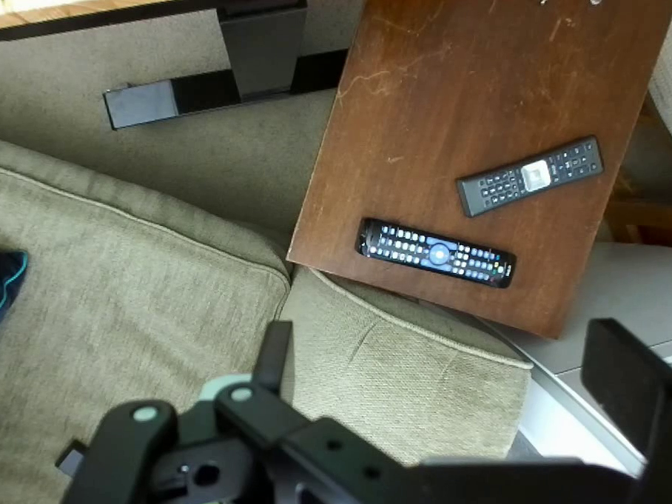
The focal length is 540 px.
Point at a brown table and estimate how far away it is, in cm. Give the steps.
Location: (424, 134)
Edges: (338, 86), (617, 172)
Span in pixels = √((617 - 338)² + (172 - 86)²) = 292 px
Real span ≈ 39.6 cm
Distance from the camera = focal length · real span / span in pixels = 540 · 39.6 / 292 = 73.2 cm
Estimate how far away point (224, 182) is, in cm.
121.4
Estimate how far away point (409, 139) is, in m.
0.69
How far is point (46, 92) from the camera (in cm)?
114.0
